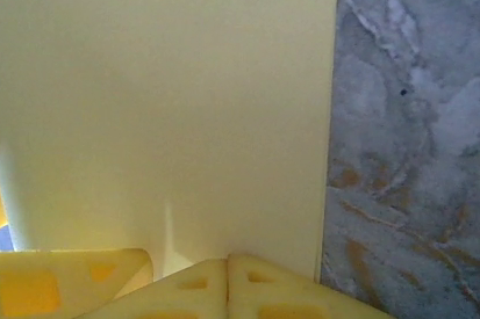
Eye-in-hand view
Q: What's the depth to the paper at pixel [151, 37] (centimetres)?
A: Approximately 8.8 centimetres.
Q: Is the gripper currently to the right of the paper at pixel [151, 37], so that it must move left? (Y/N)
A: Y
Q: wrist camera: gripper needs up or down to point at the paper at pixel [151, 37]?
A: Direction: up.
